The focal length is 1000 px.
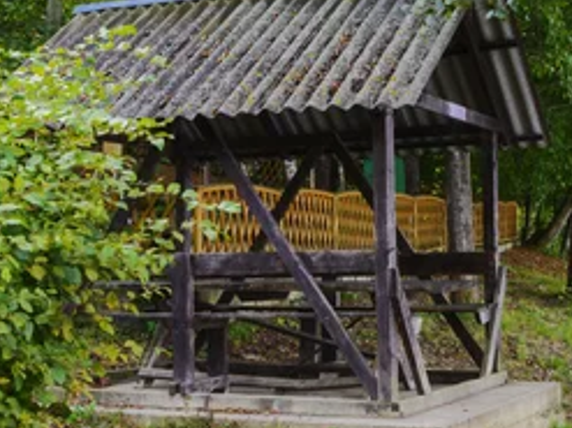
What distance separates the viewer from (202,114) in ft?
26.6

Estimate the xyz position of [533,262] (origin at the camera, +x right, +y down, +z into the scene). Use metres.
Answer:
(5.82, 1.15, 23.08)

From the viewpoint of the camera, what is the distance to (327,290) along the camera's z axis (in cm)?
912

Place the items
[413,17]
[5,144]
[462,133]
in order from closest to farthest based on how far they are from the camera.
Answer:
[5,144], [413,17], [462,133]

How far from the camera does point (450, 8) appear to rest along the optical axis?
8.36 m

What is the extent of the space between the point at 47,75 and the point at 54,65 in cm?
14

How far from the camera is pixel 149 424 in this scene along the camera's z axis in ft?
27.8

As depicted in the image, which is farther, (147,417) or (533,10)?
(533,10)

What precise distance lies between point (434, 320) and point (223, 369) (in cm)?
615

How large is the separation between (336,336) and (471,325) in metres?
7.03

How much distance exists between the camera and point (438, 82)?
32.7 feet

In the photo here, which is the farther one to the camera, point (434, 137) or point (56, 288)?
point (434, 137)

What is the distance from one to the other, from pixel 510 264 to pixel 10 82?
18.8m

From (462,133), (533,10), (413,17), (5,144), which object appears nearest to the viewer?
(5,144)

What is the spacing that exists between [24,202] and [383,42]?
5210 mm

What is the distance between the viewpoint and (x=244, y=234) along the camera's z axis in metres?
10.4

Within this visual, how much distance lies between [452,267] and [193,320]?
2553 mm

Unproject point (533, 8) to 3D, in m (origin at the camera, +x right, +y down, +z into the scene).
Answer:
(3.35, -2.79, 13.27)

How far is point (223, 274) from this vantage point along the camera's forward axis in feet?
29.4

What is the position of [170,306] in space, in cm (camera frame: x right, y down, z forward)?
(-108, 88, 974)

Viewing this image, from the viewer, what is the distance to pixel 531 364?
43.6 ft

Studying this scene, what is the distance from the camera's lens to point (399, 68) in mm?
7859

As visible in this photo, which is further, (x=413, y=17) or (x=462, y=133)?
(x=462, y=133)
